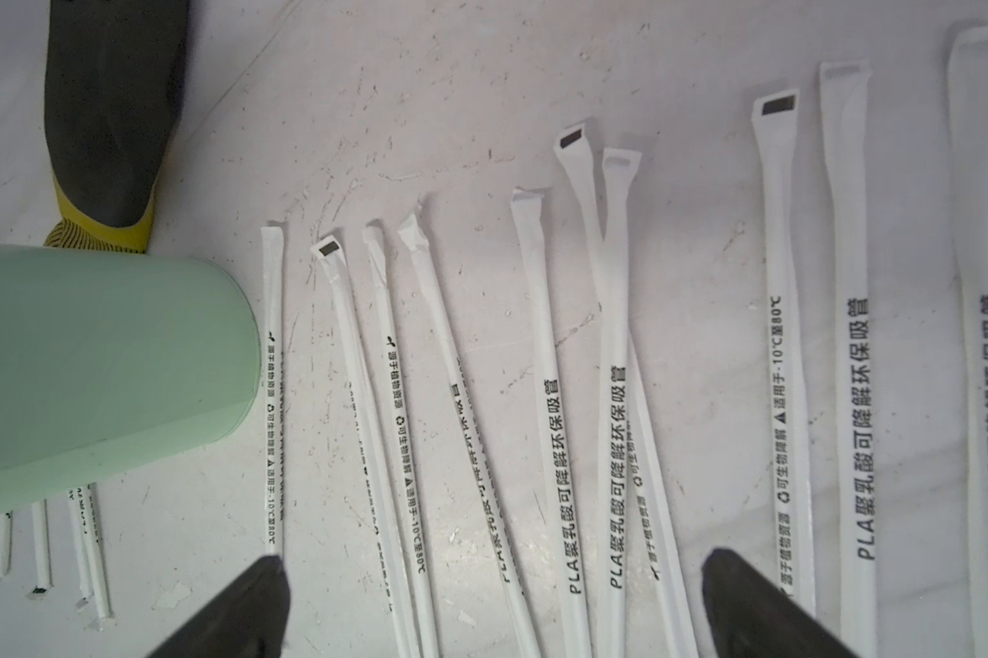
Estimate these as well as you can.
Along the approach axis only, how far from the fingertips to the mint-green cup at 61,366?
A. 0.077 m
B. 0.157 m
A
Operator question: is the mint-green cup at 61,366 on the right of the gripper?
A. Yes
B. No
B
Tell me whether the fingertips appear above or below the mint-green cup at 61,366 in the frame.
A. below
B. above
A
